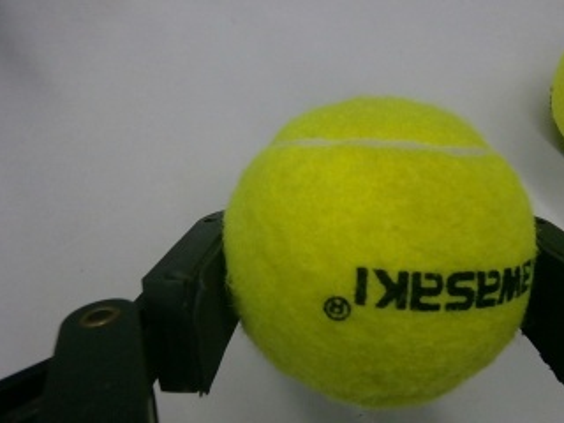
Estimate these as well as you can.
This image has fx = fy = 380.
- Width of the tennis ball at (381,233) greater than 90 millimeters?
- No.
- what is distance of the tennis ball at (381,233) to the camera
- 60 millimeters.
